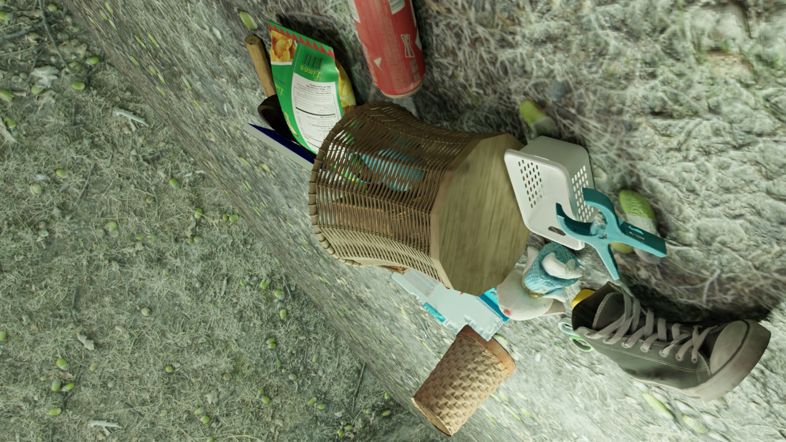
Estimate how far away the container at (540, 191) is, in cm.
62.7
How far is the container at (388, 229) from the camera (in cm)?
96.2
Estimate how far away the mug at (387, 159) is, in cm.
85.0
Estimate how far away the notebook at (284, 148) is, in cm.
107.1
